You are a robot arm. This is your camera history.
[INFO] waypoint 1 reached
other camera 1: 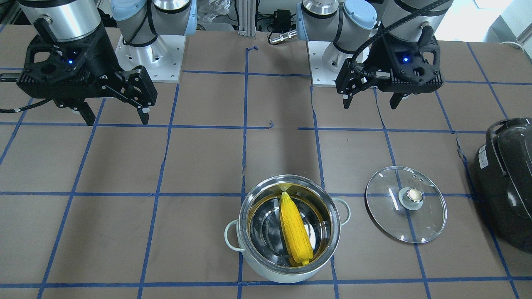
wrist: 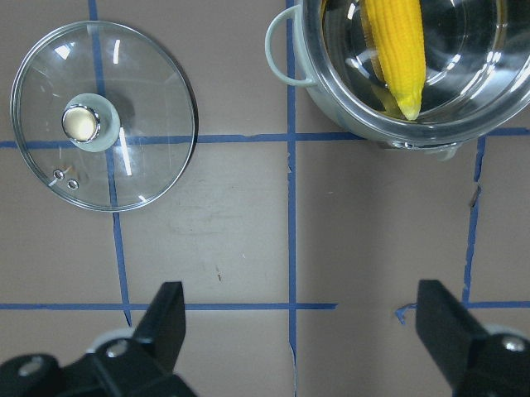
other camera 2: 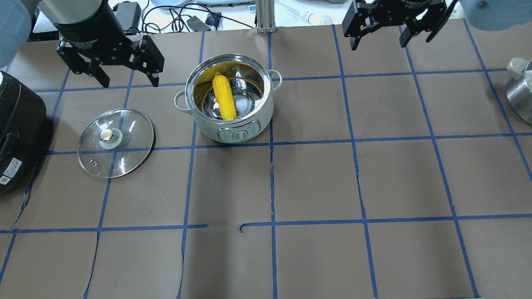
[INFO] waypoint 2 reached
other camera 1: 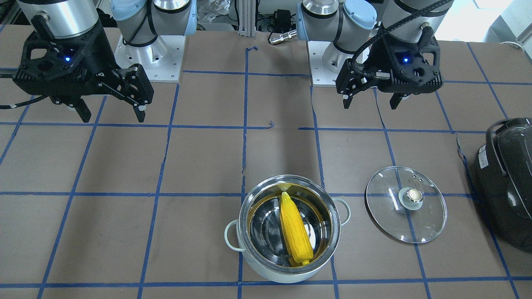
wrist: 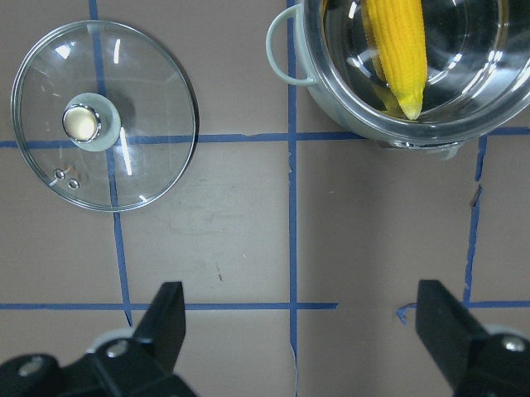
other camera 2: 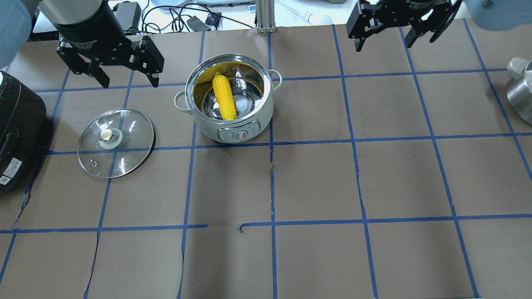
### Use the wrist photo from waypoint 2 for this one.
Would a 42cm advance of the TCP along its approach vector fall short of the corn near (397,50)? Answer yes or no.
no

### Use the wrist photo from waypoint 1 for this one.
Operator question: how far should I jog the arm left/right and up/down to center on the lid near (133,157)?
left: 19.9cm; up: 1.8cm

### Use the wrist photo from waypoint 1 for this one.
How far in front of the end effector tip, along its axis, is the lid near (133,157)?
35.2cm

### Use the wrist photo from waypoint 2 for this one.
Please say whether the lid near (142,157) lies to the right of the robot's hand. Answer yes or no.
no

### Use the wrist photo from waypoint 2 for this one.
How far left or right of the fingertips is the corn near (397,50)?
right: 10.5cm

